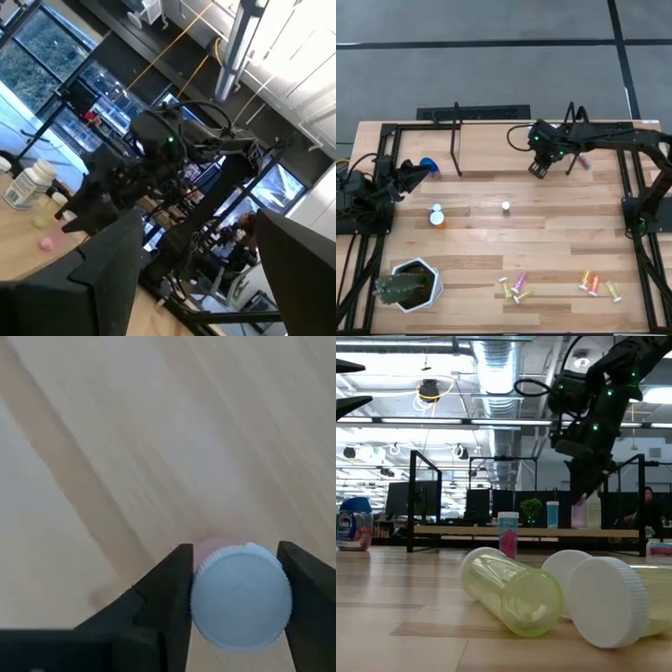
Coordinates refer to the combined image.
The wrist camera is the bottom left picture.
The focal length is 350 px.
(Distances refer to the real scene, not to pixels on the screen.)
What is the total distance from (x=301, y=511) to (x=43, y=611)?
0.147 m

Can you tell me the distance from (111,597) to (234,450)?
10.7 cm

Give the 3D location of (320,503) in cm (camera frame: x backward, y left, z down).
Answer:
(-15.2, -6.8, 0.0)

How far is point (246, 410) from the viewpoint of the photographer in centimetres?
15.4

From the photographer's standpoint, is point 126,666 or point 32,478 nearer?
point 126,666

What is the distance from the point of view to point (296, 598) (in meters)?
0.084

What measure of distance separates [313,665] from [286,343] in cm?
13.6

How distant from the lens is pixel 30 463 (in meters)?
0.203

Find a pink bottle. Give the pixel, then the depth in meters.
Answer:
[239, 597], 0.086 meters

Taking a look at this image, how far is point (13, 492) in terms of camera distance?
20.3cm

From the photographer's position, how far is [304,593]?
79 millimetres

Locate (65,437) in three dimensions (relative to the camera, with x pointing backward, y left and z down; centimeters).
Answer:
(-20.3, 5.7, -3.7)

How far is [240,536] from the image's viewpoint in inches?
6.02

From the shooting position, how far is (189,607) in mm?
92

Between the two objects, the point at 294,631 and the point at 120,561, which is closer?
the point at 294,631

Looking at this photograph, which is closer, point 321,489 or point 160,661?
point 160,661

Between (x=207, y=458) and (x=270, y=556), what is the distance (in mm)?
75

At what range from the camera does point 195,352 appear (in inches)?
6.15
